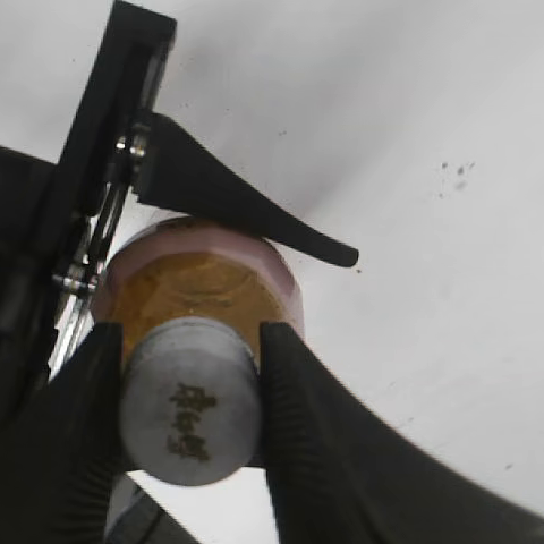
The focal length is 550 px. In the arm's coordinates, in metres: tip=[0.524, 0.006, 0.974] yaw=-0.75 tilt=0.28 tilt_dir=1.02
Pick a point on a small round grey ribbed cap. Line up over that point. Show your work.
Small round grey ribbed cap: at (189, 402)
Going straight down, the gripper lands at: (193, 367)
Offset right in the image ≈ 0.000 m
Offset up in the image ≈ -0.001 m
Image right, in the arm's axes = (cos(yaw), sin(yaw)) = (cos(-0.75), sin(-0.75)) = (0.732, -0.682)
Image up, in the arm's axes = (-sin(yaw), cos(yaw)) = (0.682, 0.732)
Move = offset right × image right + offset up × image up = 0.000 × (0.732, -0.682) + (-0.001) × (0.682, 0.732) = (-0.001, -0.001) m
New position = tip + move = (0.524, 0.006) + (-0.001, -0.001) = (0.523, 0.005) m
Length of the move = √((-0.001)² + (-0.001)²) = 0.001 m
Lined up already (within 0.02 m)? 0.001 < 0.02, so yes
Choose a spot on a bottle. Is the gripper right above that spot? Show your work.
Bottle: at (192, 286)
Going straight down, the gripper lands at: (193, 367)
Offset right in the image ≈ -0.002 m
Offset up in the image ≈ 0.012 m
Image right, in the arm's axes = (cos(yaw), sin(yaw)) = (cos(-0.75), sin(-0.75)) = (0.732, -0.682)
Image up, in the arm's axes = (-sin(yaw), cos(yaw)) = (0.682, 0.732)
Move = offset right × image right + offset up × image up = -0.002 × (0.732, -0.682) + 0.012 × (0.682, 0.732) = (0.007, 0.010) m
New position = tip + move = (0.524, 0.006) + (0.007, 0.010) = (0.531, 0.016) m
Length of the move = √(0.007² + 0.010²) = 0.012 m
Lined up (within 0.02 m)? 0.012 < 0.02, so yes
